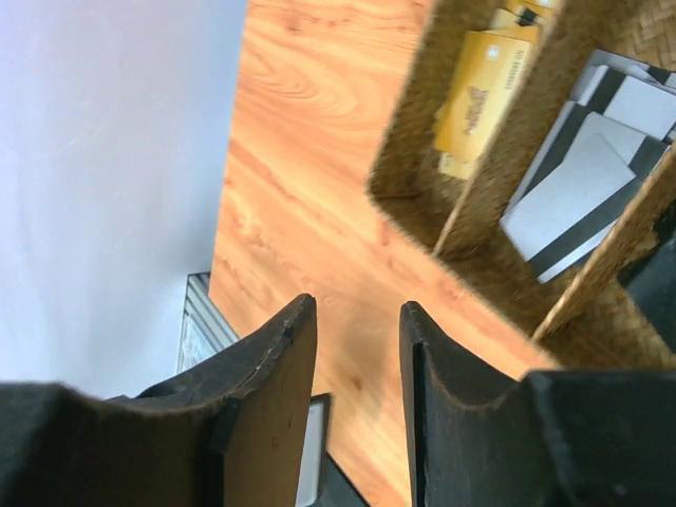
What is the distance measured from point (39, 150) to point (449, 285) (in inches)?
20.28

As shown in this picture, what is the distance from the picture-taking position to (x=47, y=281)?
660 millimetres

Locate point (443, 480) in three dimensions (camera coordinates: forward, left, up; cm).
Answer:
(6.0, -1.4, -3.1)

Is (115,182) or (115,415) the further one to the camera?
(115,182)

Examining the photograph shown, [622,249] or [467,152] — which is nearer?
[622,249]

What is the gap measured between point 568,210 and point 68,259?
2.136ft

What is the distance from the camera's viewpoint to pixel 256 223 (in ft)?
1.970

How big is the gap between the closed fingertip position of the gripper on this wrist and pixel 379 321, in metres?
0.293

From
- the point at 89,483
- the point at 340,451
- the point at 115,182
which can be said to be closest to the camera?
the point at 89,483

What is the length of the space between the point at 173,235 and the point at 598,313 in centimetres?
63.0

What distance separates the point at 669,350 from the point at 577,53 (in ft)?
0.583

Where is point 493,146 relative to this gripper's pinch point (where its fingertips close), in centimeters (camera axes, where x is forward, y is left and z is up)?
(10.8, -8.5, 8.0)

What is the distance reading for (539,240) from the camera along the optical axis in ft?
0.952

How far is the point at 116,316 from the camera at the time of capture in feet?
2.482

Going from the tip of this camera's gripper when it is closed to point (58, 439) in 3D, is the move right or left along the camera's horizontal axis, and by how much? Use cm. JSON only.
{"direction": "left", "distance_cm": 2.9}

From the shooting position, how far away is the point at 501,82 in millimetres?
294

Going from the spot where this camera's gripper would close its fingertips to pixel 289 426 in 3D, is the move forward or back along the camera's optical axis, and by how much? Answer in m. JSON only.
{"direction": "back", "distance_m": 0.039}

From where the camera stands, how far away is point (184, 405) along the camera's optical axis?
6.3 centimetres

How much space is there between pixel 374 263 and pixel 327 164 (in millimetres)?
118

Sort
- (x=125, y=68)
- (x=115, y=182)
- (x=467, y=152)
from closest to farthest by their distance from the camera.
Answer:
(x=467, y=152)
(x=125, y=68)
(x=115, y=182)

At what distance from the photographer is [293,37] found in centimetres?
49.5

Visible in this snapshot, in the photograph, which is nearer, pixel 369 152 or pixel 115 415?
pixel 115 415

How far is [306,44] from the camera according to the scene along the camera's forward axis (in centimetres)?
47.6

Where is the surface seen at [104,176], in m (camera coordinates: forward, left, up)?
(0.628, 0.310, 0.102)

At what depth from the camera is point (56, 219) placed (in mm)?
623

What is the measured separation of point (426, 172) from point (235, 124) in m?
0.343

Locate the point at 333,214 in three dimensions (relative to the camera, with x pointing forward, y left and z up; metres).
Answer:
(0.474, 0.004, 0.040)
